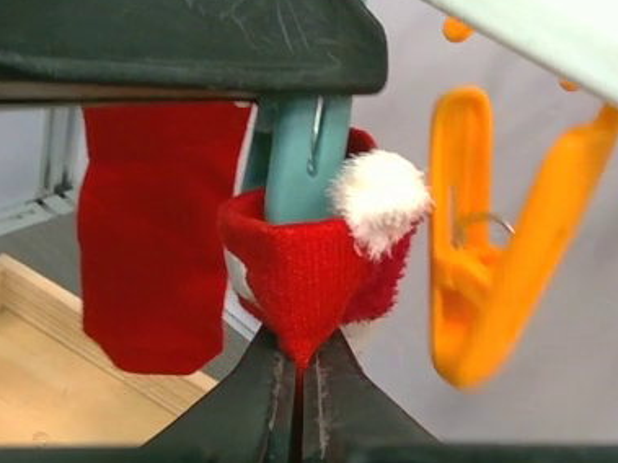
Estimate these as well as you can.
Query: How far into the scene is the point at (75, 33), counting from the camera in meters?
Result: 0.103 m.
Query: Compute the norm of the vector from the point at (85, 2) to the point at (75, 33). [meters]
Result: 0.005 m.
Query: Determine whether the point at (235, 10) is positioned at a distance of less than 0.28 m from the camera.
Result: Yes.
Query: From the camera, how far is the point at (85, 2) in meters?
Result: 0.104 m.
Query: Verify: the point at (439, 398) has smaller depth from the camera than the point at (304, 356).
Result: No.
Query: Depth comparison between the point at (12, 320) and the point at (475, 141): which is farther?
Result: The point at (12, 320).
